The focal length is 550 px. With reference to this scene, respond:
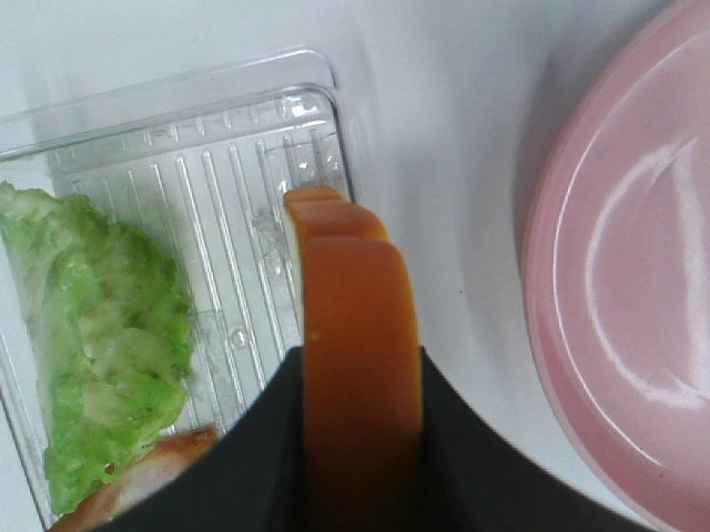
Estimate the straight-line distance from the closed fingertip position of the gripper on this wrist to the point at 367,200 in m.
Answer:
0.107

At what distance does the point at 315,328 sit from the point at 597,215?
15.1 centimetres

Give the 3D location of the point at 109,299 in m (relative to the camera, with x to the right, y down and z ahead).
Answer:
(-0.096, 0.023, 0.217)

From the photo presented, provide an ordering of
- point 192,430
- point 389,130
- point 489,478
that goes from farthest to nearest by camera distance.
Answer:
point 192,430
point 389,130
point 489,478

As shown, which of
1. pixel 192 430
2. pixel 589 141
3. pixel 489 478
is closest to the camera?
pixel 489 478

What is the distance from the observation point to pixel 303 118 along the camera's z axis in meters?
0.212

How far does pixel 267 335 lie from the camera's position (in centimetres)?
22.8

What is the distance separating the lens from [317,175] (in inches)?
8.49

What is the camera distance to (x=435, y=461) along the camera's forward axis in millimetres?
81

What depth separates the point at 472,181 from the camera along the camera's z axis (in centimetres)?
21.1

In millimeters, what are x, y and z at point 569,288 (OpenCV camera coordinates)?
(80, 17, 204)

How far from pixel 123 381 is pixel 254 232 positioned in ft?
0.248

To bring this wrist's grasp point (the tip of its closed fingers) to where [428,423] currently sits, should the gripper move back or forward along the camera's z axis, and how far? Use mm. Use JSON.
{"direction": "back", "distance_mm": 33}

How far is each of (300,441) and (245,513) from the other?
27 millimetres

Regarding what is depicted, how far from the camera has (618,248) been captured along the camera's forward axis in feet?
0.669

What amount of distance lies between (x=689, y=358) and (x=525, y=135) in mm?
105

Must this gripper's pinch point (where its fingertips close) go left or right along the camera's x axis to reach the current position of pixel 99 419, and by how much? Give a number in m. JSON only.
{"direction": "left", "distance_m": 0.089}

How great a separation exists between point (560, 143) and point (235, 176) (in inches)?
4.78

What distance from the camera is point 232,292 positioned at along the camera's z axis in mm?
226

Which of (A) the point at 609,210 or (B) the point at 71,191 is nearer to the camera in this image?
(A) the point at 609,210

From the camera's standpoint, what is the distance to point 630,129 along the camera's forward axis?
0.193 metres

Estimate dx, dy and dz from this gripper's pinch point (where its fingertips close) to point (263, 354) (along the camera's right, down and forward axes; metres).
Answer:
(-0.037, 0.015, 0.109)

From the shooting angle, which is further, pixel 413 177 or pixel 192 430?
pixel 192 430

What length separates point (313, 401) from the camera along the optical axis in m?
0.083

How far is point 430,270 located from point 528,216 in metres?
0.044

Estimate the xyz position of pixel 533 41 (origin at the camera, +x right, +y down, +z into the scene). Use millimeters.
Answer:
(66, -73, 201)

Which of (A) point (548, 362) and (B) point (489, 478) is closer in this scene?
(B) point (489, 478)
